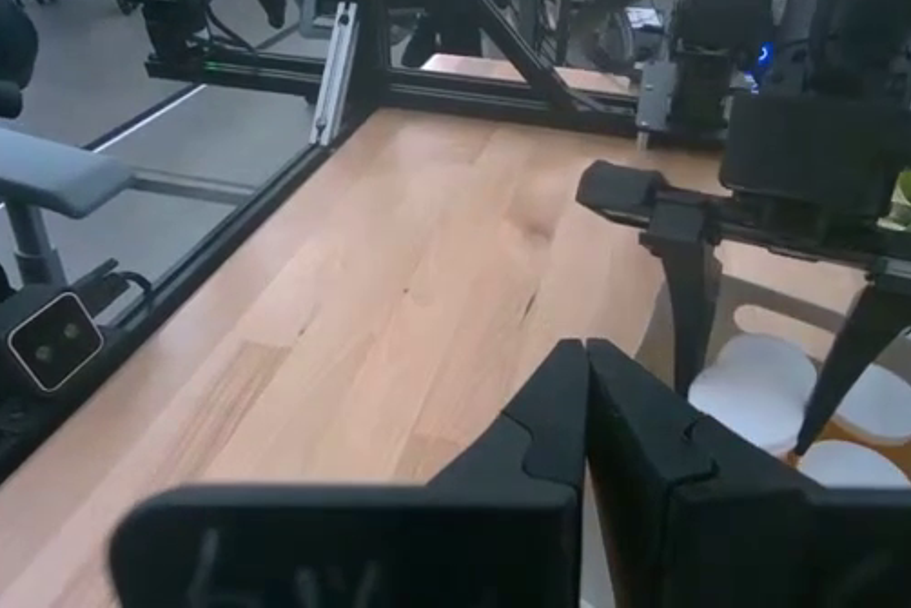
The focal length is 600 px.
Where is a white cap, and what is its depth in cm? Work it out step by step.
Location: (842, 463)
Opposite edges: (799, 464), (893, 464)
Size in the image = 893 - 799 = 94 px
Actual size ≈ 4.0 cm
Depth = focal length × actual size / size in the image = 600 × 4.0 / 94 = 25.5 cm
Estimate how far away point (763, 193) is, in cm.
21.3
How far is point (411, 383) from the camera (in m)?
0.364
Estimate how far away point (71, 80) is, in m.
2.864
